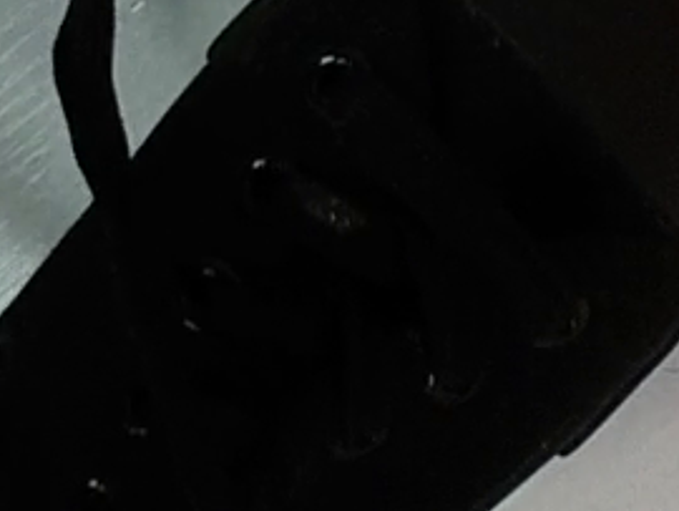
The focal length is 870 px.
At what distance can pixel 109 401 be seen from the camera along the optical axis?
0.372ft

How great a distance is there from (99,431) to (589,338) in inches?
2.78

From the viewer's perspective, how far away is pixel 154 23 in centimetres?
15.1

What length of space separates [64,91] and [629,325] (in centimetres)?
10.6

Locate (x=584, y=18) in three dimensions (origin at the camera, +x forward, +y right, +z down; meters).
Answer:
(0.109, 0.033, -0.030)

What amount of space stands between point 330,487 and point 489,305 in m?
0.035

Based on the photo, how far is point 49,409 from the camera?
0.115 meters

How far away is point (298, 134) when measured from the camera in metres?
0.113

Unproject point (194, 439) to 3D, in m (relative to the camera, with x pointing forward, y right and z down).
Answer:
(0.112, -0.019, 0.024)

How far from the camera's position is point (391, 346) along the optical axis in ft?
0.378

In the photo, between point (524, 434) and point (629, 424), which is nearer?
point (524, 434)

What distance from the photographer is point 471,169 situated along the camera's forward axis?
0.363ft

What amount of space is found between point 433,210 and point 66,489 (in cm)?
6.2

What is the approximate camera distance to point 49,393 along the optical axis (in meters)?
0.115

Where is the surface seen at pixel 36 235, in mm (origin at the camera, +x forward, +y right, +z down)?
(158, -57, -3)

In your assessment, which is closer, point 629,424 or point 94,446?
point 94,446

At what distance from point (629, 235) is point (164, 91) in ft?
0.281

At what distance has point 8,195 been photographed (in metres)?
0.156

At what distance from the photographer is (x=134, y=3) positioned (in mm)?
151
